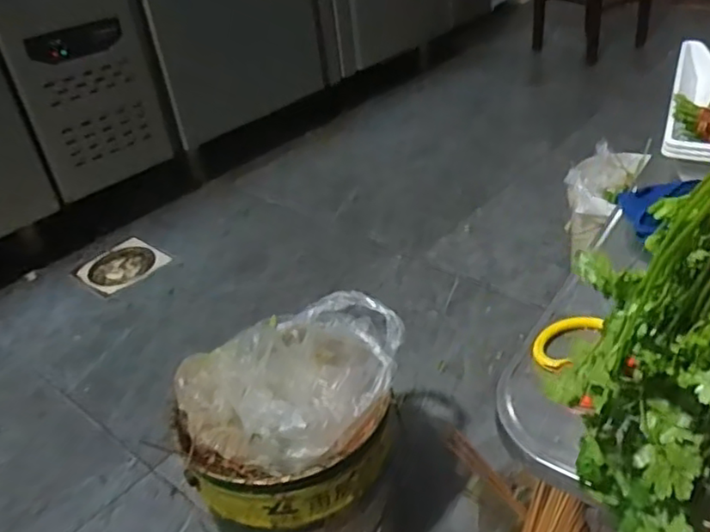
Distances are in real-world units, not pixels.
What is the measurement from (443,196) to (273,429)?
127.7 centimetres

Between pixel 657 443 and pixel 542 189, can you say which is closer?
pixel 657 443

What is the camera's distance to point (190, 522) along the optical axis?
1.111m

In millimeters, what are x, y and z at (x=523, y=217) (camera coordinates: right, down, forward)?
(453, -129, 1673)

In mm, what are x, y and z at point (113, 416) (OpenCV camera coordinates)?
(-472, 296, 1337)

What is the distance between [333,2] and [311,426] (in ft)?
5.867

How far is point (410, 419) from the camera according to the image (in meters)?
1.288

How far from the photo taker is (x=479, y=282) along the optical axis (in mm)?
1549

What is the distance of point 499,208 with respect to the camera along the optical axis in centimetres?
173.4

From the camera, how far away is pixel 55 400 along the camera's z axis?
1.316 m

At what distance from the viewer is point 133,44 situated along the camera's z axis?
1728mm

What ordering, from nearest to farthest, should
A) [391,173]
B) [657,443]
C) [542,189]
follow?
[657,443]
[542,189]
[391,173]

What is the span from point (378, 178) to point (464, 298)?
0.587 meters

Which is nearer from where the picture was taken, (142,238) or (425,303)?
(425,303)

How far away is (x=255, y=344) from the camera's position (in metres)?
0.863

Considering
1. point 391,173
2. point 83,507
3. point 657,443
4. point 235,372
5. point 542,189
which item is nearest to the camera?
point 657,443

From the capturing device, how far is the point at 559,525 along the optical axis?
853mm

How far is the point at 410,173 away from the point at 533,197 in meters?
0.441

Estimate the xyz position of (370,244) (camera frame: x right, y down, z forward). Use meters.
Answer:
(0.047, -0.058, 1.723)

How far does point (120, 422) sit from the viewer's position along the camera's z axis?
1.325m

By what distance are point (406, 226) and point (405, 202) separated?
131mm

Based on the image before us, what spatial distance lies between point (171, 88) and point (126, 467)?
41.39 inches

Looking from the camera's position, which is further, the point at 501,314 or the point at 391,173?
the point at 391,173
